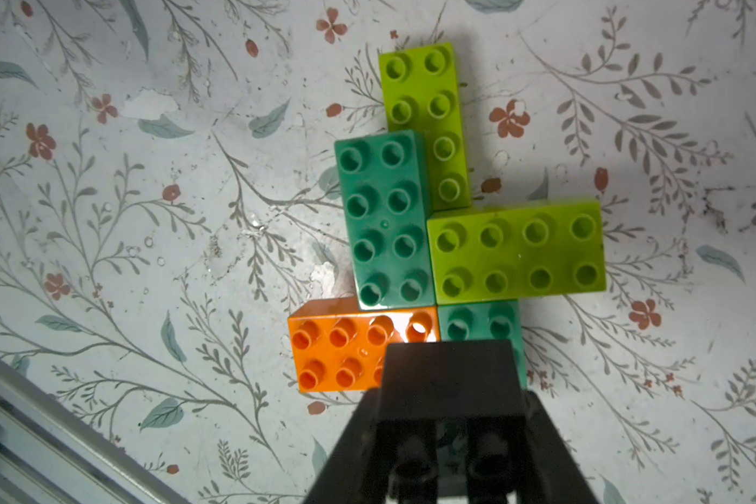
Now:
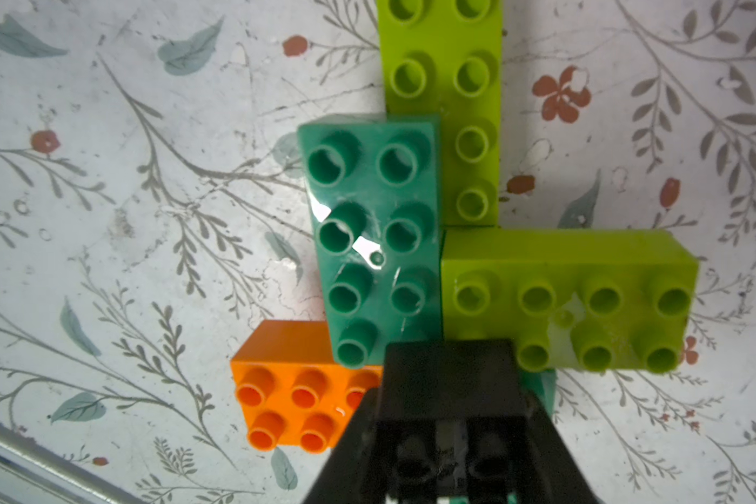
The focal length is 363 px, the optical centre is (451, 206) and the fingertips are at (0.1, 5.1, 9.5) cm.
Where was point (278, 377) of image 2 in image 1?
[320, 327]
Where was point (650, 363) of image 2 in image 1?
[580, 279]
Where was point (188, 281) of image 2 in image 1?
[256, 289]
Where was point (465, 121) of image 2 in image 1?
[438, 134]
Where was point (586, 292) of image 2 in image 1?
[522, 229]
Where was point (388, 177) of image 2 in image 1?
[387, 163]
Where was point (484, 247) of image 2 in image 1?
[457, 213]
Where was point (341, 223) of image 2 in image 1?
[360, 197]
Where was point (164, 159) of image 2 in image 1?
[247, 195]
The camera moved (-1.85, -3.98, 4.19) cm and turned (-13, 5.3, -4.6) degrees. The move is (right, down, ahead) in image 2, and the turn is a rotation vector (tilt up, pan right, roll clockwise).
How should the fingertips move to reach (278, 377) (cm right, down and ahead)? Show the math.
In image 1: (320, 327)
Lens distortion: small
With the camera's turn undone = (320, 327) rotated by (13, -5.3, 4.6) degrees = (281, 231)
Disparity in y = 231 - 377 = -146 px
Pixels from centre = 231 - 206 = 25 px
Depth = (focal length · move down - pixels from centre · move ahead) / disparity = (363 · (-3.98) - 25 · 4.19) / (-146) = (-1444.74 - 104.75) / (-146) = -1549.49 / (-146) = 10.6 cm
Right of the camera ≈ -5.0 cm
Down from the camera ≈ 4.6 cm
From the fingertips = (right, down, depth) - fingertips = (-5.0, 4.6, 10.6) - (0.1, 5.1, 9.5) = (-5.1, -0.5, 1.1) cm
Between the fingers? no
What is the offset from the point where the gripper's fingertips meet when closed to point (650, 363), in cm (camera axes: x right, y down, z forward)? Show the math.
In image 1: (580, 279)
Lens distortion: small
With the camera's turn undone = (580, 279) rotated by (13, -5.3, 4.6) degrees = (538, 203)
Disparity in y = 203 - 363 = -160 px
Pixels from centre = 203 - 206 = -3 px
Depth = (focal length · move down - pixels from centre · move ahead) / disparity = (363 · (-3.98) - (-3) · 4.19) / (-160) = (-1444.74 - (-12.57)) / (-160) = -1432.17 / (-160) = 9.0 cm
Right of the camera ≈ 4.9 cm
Down from the camera ≈ 3.6 cm
From the fingertips = (right, down, depth) - fingertips = (4.9, 3.6, 9.0) - (0.1, 5.1, 9.5) = (4.8, -1.5, -0.5) cm
Between the fingers? maybe
